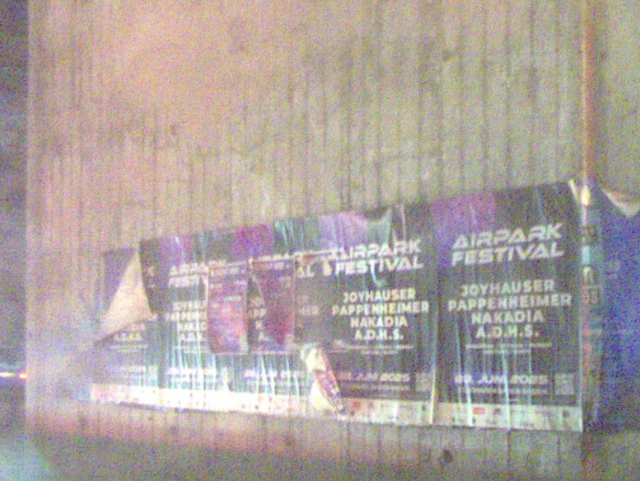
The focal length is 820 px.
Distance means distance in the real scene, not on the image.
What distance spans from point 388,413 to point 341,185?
95cm

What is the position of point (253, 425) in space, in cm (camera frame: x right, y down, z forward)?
(-30, 81, 367)

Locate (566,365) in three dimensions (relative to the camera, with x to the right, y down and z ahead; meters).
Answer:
(0.83, 0.41, 2.71)

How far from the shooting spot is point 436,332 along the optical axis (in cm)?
305

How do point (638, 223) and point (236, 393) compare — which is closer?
point (638, 223)

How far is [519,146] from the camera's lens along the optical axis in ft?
9.61

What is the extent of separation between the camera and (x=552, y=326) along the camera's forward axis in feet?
9.05

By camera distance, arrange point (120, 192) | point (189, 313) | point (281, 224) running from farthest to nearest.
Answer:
point (120, 192), point (189, 313), point (281, 224)

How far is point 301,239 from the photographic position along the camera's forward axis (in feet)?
11.8

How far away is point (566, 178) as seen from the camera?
9.18 ft

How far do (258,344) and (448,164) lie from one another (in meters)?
1.23

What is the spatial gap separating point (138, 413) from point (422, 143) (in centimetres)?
213

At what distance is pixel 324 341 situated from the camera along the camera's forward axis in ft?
11.4

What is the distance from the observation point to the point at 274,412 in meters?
3.64

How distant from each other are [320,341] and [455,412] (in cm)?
73

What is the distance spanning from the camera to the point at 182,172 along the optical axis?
421cm

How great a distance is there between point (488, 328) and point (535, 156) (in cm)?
61

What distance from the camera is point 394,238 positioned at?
321 centimetres

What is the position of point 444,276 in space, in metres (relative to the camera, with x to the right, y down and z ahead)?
(0.47, 0.14, 3.09)

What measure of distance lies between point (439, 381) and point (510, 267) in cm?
50

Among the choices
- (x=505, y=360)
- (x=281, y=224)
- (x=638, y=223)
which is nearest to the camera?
(x=638, y=223)

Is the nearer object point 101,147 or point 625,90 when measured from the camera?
point 625,90

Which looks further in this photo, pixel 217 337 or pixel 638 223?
pixel 217 337
